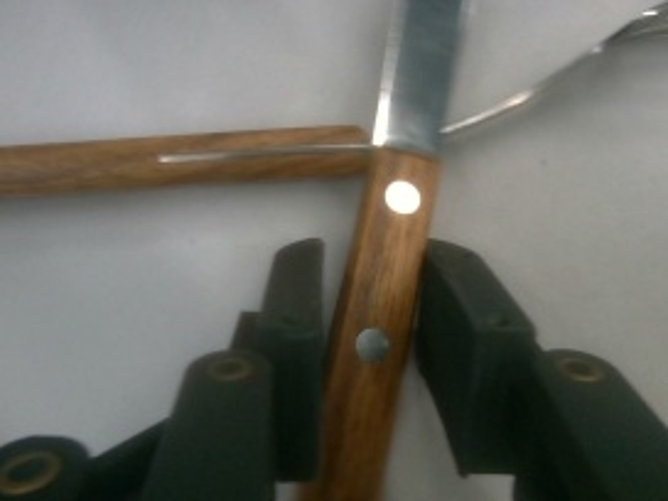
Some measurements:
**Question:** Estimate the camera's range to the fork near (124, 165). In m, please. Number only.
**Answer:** 0.105

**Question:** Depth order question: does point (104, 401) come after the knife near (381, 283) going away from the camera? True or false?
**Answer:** true

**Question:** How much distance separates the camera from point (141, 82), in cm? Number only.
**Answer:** 12.3

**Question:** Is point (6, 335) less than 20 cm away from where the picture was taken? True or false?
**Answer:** true

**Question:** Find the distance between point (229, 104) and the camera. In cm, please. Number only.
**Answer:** 12.1

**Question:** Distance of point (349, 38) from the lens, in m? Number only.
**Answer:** 0.125

